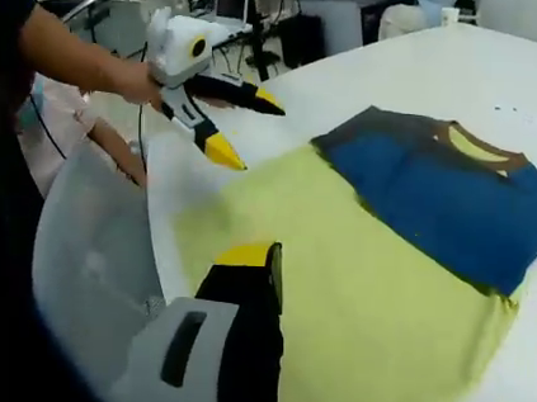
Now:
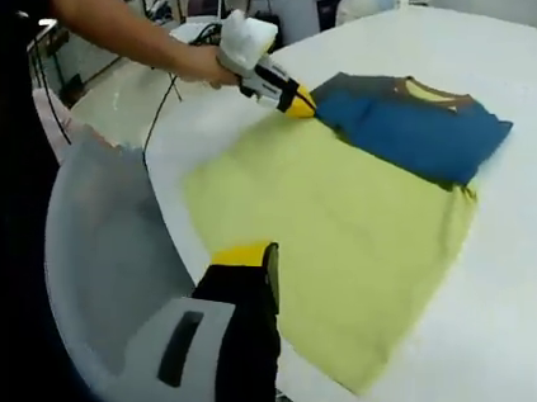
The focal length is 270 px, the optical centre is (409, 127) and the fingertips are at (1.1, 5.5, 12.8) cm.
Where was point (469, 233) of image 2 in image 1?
[499, 353]
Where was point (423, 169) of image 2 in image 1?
[458, 262]
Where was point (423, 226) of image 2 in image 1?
[447, 339]
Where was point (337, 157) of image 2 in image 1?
[354, 228]
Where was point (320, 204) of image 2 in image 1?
[326, 291]
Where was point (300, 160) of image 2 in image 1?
[311, 222]
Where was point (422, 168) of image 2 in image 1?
[457, 260]
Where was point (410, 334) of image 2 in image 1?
out of view
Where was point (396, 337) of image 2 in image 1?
out of view
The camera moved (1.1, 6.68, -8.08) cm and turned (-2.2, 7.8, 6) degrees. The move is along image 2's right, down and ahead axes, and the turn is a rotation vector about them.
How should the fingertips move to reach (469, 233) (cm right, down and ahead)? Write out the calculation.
In image 1: (499, 353)
Lens distortion: too large to triangulate
Depth by eye ≈ 25.5 cm
Right of the camera ≈ 6.0 cm
Down from the camera ≈ 10.9 cm
Offset = (right, down, depth) - fingertips = (6.0, 10.9, 25.5) - (1.1, 5.5, 12.8) = (4.9, 5.4, 12.7) cm
Would closing now pinch that exact spot? no
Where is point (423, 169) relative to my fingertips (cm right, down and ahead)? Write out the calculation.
In image 1: (458, 262)
Lens distortion: too large to triangulate
Depth by eye ≈ 32.3 cm
Right of the camera = (x - centre x) · depth / focal length = (423 - 409) · 32.3 / 270 = 1.7 cm
Down from the camera = (y - centre y) · depth / focal length = (169 - 127) · 32.3 / 270 = 5.0 cm
Offset = (right, down, depth) - fingertips = (1.7, 5.0, 32.3) - (1.1, 5.5, 12.8) = (0.6, -0.5, 19.5) cm
Would closing now pinch that exact spot? no
